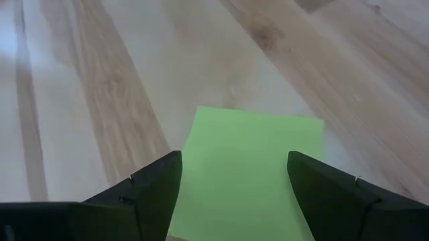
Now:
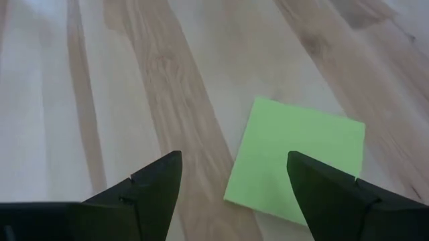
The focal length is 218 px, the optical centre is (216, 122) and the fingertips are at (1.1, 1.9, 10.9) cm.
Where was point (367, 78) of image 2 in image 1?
[330, 63]
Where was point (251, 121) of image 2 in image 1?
[192, 133]
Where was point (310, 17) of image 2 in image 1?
[259, 7]
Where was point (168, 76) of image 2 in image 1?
[114, 101]
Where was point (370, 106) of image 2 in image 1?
[337, 93]
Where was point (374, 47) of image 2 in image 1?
[334, 27]
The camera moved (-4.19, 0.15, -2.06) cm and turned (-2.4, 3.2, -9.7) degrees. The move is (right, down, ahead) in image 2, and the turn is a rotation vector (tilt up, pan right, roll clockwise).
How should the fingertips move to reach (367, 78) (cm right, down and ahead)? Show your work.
Same point in image 1: (330, 63)
Lens distortion: small
Without the rotation = (330, 63) rotated by (2.4, -3.2, 9.7) degrees = (325, 74)
Shift in x = 325 - 367 = -42 px
Pixels from centre = 325 - 216 = 109 px
Depth = (focal length · move right - pixels from centre · move ahead) / shift = (218 · (-4.19) - 109 · (-2.06)) / (-42) = (-913.42 - (-224.54)) / (-42) = -688.88 / (-42) = 16.4 cm
Right of the camera ≈ 11.6 cm
Down from the camera ≈ -3.4 cm
From the fingertips = (right, down, depth) - fingertips = (11.6, -3.4, 16.4) - (1.1, 1.9, 10.9) = (10.5, -5.3, 5.5) cm
Would closing now pinch that exact spot? no
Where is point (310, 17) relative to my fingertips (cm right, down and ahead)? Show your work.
Same point in image 1: (259, 7)
Lens distortion: small
Without the rotation = (259, 7) rotated by (2.4, -3.2, 9.7) degrees = (267, 5)
Shift in x = 267 - 310 = -43 px
Pixels from centre = 267 - 216 = 51 px
Depth = (focal length · move right - pixels from centre · move ahead) / shift = (218 · (-4.19) - 51 · (-2.06)) / (-43) = (-913.42 - (-105.06)) / (-43) = -808.36 / (-43) = 18.8 cm
Right of the camera ≈ 8.3 cm
Down from the camera ≈ -9.2 cm
From the fingertips = (right, down, depth) - fingertips = (8.3, -9.2, 18.8) - (1.1, 1.9, 10.9) = (7.2, -11.1, 7.9) cm
Would closing now pinch that exact spot? no
